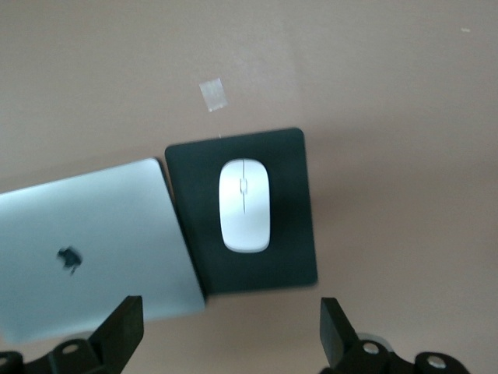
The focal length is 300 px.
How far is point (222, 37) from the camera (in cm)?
31.5
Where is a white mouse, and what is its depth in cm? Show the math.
Location: (244, 186)
Edges: (244, 159), (244, 252)
Span in pixels = 252 - 159 = 93 px
True span ≈ 11.3 cm
Depth = focal length × true span / span in pixels = 300 × 11.3 / 93 = 36.5 cm
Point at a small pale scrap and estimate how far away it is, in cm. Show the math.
Location: (212, 89)
Edges: (209, 81), (218, 108)
Span in pixels = √((218 - 209)² + (108 - 81)²) = 28 px
True span ≈ 3.0 cm
Depth = focal length × true span / span in pixels = 300 × 3.0 / 28 = 32.1 cm
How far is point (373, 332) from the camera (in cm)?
41.1
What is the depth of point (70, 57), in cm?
32.8
